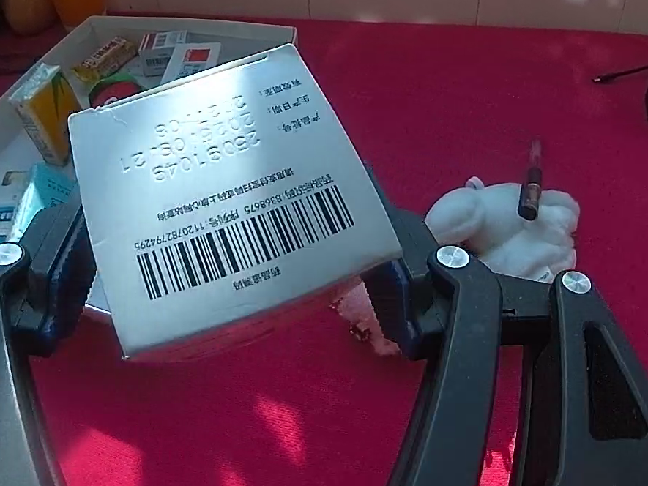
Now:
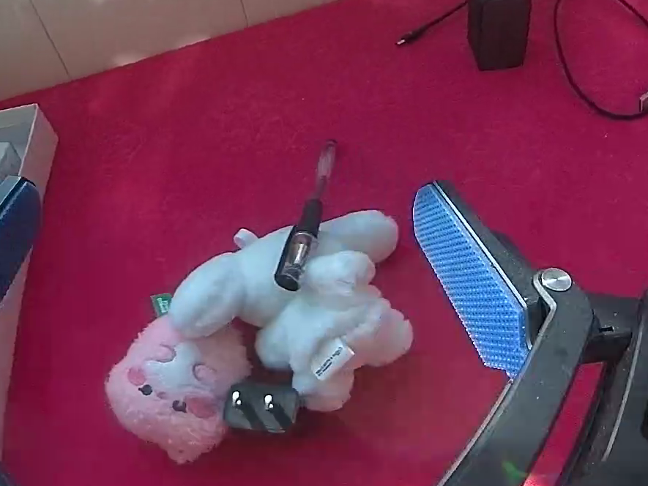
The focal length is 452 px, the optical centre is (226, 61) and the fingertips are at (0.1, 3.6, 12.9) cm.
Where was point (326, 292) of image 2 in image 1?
[550, 228]
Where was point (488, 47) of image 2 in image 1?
out of view
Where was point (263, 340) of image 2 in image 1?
[484, 259]
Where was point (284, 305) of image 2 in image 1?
[512, 235]
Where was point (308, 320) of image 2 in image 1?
[530, 248]
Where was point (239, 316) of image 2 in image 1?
[475, 235]
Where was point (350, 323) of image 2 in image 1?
[558, 256]
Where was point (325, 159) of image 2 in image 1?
[536, 145]
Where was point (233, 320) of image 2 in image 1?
[471, 237]
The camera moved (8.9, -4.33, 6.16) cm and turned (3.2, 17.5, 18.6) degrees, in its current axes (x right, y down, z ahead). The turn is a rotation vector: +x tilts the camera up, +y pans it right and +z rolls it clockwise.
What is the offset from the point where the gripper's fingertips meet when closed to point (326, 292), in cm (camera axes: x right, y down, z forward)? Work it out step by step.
Same point in image 1: (550, 228)
Lens distortion: too large to triangulate
Depth: about 16.1 cm
Right of the camera: about 4.0 cm
Down from the camera: about 9.3 cm
From the fingertips = (right, down, depth) - fingertips = (4.0, 9.3, 16.1) - (0.1, 3.6, 12.9) = (3.9, 5.7, 3.2) cm
If I closed now, would that point be between the fingertips? no
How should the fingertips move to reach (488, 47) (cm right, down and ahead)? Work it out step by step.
Same point in image 1: out of view, so can't triangulate
Depth: about 29.6 cm
Right of the camera: about 19.5 cm
Down from the camera: about -1.0 cm
From the fingertips = (right, down, depth) - fingertips = (19.5, -1.0, 29.6) - (0.1, 3.6, 12.9) = (19.4, -4.6, 16.7) cm
If I closed now, would that point be between the fingertips? no
